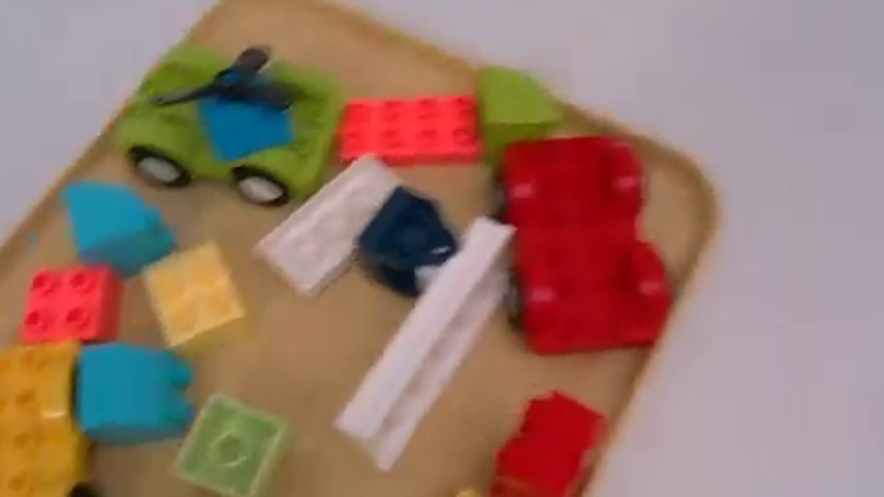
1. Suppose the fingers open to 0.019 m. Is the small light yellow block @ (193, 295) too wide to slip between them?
yes
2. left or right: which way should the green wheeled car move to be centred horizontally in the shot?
right
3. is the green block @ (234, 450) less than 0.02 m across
no
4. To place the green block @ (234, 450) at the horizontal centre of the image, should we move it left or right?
right
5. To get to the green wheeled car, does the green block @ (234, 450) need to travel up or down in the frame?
up
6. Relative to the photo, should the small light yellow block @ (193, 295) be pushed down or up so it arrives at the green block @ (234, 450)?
down
